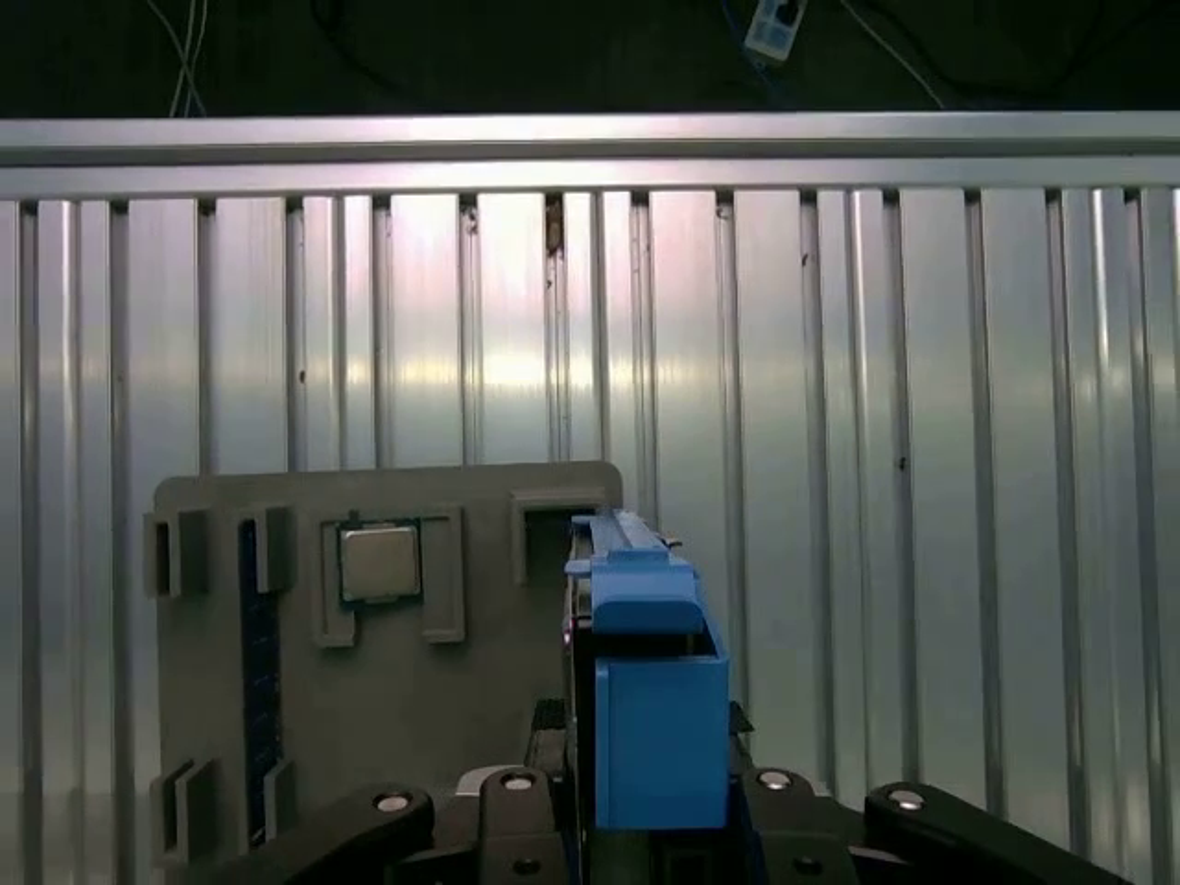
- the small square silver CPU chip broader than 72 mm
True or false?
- False.
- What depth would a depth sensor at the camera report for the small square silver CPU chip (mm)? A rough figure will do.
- It's 316 mm away.
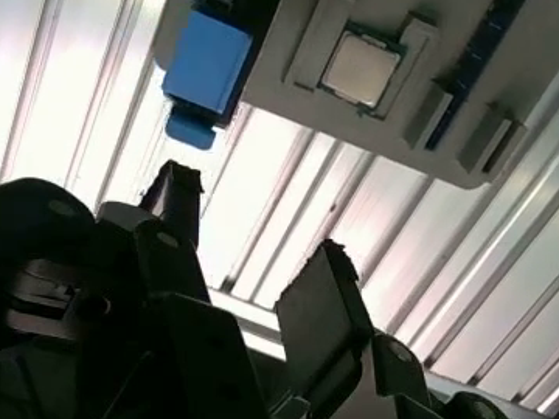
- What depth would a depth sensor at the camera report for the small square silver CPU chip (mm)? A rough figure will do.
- It's 326 mm away.
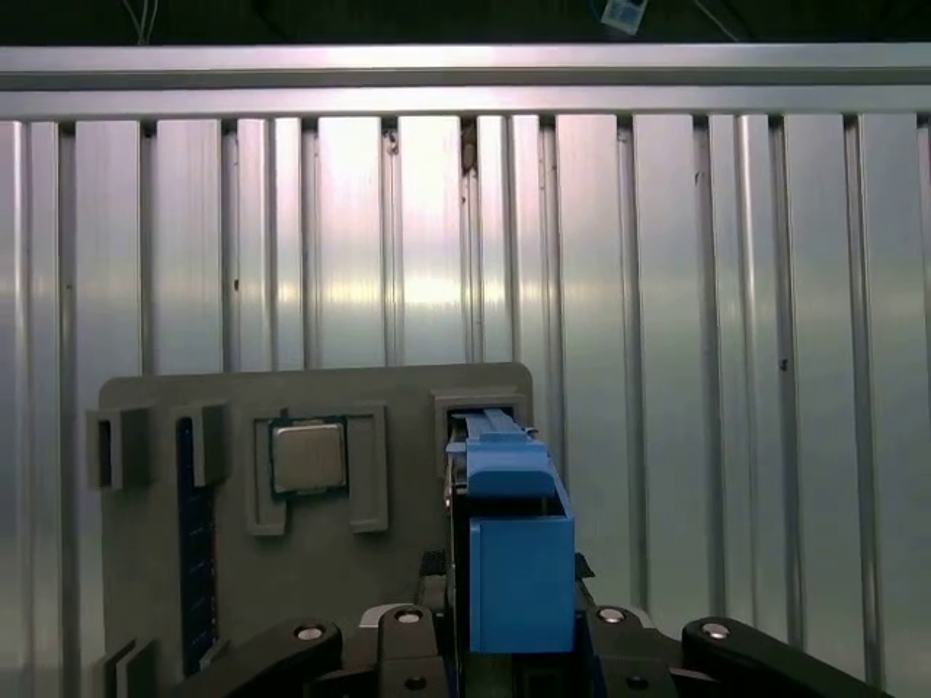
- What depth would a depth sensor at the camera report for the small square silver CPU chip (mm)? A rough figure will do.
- It's 267 mm away.
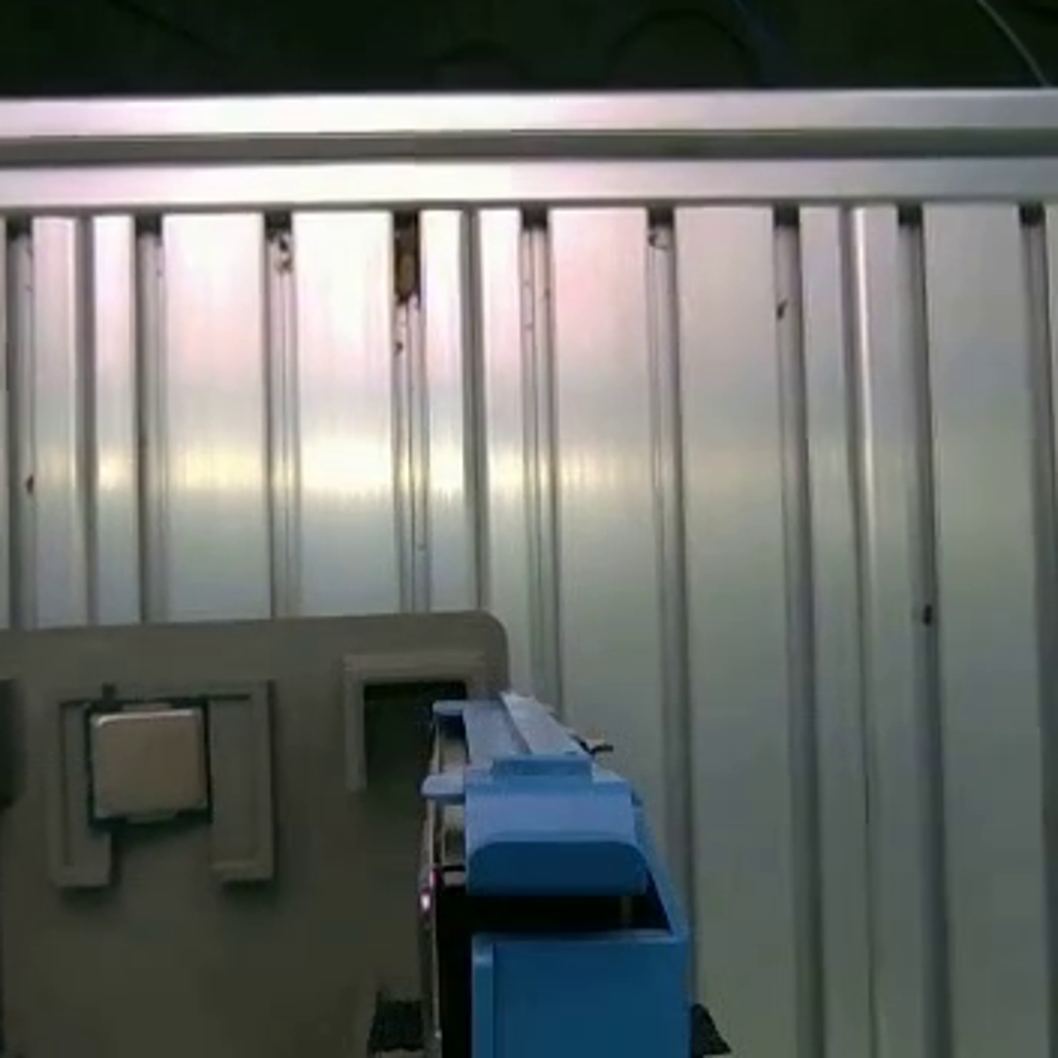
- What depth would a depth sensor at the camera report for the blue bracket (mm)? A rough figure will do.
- It's 110 mm away.
